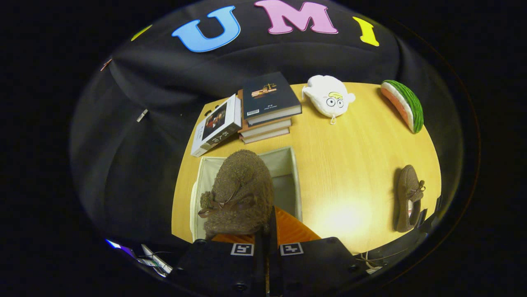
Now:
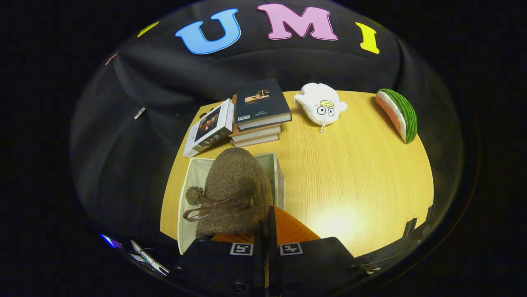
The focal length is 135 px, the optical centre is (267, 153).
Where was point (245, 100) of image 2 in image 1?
[252, 94]
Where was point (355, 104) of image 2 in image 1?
[362, 96]
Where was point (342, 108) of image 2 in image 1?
[351, 99]
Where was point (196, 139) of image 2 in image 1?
[203, 137]
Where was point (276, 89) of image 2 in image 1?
[282, 83]
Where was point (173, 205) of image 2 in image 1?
[184, 207]
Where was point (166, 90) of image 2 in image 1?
[167, 91]
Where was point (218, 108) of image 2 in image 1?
[224, 104]
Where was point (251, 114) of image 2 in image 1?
[260, 108]
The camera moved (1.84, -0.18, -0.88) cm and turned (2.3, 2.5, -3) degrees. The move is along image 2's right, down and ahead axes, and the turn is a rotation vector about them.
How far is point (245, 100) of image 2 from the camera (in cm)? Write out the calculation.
In image 1: (252, 94)
Lens distortion: too large to triangulate
Depth ≈ 44.3 cm
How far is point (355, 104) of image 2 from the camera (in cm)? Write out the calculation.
In image 1: (362, 96)
Lens distortion: too large to triangulate
Depth ≈ 48.5 cm
